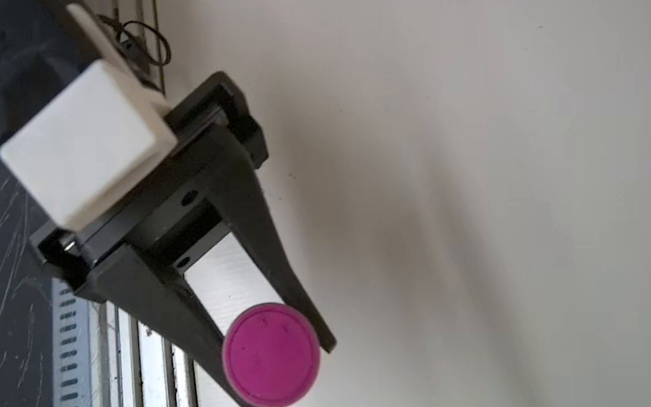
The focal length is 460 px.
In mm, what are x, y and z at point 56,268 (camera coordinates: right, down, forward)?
(-108, 24, 164)

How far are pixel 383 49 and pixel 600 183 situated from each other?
6.92 inches

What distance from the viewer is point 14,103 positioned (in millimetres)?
92

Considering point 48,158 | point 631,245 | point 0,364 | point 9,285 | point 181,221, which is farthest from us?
point 9,285

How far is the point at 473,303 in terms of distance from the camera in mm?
315

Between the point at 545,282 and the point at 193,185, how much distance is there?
0.793ft

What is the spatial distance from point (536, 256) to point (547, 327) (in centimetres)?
4.2

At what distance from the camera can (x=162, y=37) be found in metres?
0.450

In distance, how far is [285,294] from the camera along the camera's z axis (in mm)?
170

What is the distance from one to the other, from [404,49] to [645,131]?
163 mm

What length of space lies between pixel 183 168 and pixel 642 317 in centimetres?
27.8

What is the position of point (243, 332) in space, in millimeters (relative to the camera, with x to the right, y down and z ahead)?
(-28, 41, 147)

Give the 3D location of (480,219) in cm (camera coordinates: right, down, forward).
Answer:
(9.9, 1.3, 33.6)

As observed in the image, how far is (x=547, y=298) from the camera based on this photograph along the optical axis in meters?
0.310

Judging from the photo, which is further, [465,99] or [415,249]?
[465,99]

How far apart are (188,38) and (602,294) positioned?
1.259ft

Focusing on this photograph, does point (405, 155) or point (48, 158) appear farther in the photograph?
point (405, 155)

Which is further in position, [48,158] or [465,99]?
[465,99]

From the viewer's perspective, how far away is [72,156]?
95 mm

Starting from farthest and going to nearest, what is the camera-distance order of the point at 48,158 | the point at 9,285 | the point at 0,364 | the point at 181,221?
1. the point at 9,285
2. the point at 0,364
3. the point at 181,221
4. the point at 48,158

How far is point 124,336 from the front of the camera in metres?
0.340

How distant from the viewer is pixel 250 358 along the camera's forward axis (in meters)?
0.146

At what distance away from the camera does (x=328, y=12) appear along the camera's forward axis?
0.426 metres
